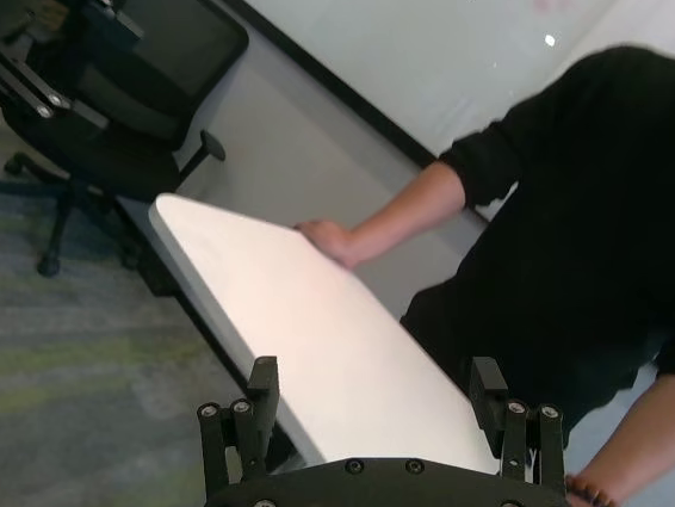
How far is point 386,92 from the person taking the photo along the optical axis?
1.45 metres

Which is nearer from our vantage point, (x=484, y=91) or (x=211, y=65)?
(x=484, y=91)

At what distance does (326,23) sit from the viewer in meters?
1.54

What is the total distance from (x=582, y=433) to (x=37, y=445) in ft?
4.29

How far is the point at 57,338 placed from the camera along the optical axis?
53.84 inches

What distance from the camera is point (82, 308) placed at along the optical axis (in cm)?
150.5

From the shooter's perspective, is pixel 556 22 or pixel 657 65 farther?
pixel 556 22

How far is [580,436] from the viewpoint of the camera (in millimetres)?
1137

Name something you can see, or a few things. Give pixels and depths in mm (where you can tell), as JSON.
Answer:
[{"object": "black office chair", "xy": [116, 86], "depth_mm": 1647}, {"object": "tabletop", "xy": [308, 311]}]

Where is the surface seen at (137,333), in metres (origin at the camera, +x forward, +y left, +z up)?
(1.595, 0.674, -0.270)

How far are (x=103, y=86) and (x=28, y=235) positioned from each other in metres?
0.56

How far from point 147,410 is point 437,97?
4.152 feet

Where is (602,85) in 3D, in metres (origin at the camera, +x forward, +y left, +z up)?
(0.675, -0.390, 0.247)

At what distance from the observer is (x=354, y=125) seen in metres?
1.55

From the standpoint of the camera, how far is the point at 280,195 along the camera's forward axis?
5.603 feet

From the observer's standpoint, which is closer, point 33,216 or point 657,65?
point 657,65

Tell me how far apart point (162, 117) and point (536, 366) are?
1.58m

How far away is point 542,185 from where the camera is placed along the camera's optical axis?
2.411ft
